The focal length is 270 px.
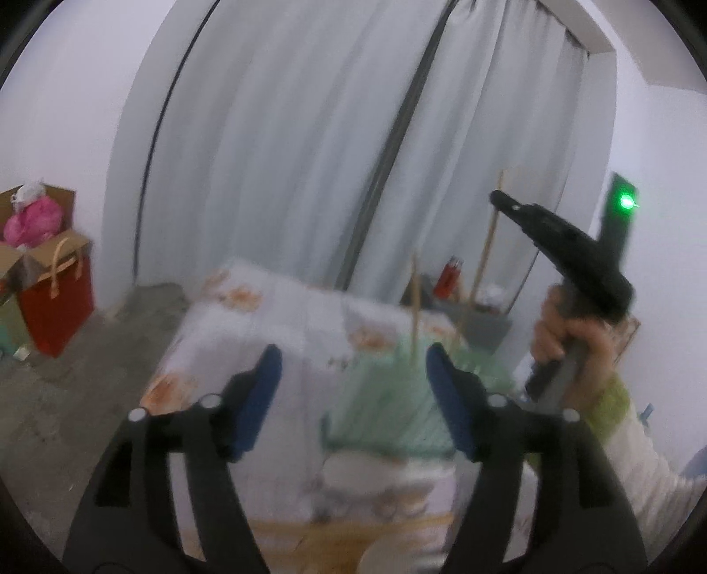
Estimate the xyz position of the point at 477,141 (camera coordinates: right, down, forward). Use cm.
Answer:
(59.9, -68.8, 111.3)

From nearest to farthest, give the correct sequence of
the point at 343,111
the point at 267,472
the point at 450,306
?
the point at 267,472 < the point at 343,111 < the point at 450,306

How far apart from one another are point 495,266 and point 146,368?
1745 millimetres

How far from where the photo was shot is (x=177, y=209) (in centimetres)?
95.1

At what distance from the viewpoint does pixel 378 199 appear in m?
1.053

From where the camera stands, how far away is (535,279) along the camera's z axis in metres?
1.334

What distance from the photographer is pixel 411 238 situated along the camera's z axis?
1.152 meters

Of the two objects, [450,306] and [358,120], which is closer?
[358,120]

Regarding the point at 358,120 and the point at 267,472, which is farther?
the point at 358,120

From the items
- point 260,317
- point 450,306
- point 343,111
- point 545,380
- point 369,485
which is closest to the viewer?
point 545,380

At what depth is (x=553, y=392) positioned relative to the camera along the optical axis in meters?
0.168

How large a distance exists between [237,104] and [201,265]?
70.6 cm

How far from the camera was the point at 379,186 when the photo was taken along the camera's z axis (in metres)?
1.048

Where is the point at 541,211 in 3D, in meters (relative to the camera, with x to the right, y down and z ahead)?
(0.144, -0.055, 0.171)

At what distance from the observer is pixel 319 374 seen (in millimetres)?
377

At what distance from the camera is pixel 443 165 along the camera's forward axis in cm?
102.5

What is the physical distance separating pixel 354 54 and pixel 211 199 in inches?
33.16

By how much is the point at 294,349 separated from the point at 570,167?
1740mm

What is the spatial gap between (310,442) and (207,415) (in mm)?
230

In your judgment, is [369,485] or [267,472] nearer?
[267,472]

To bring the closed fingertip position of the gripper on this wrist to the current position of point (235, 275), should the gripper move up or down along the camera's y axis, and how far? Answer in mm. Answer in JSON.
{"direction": "up", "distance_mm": 48}

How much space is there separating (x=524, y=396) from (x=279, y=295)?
0.475 metres

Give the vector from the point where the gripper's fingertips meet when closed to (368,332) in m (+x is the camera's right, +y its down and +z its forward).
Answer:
(0.026, 0.069, 0.416)

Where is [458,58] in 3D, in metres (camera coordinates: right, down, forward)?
(0.432, -0.943, 0.795)

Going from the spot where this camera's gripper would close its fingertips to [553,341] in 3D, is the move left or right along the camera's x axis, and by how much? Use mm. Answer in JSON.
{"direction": "right", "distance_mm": 162}

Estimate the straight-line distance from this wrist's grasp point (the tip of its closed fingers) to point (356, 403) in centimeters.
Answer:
12.8

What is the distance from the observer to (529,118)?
106.1 centimetres
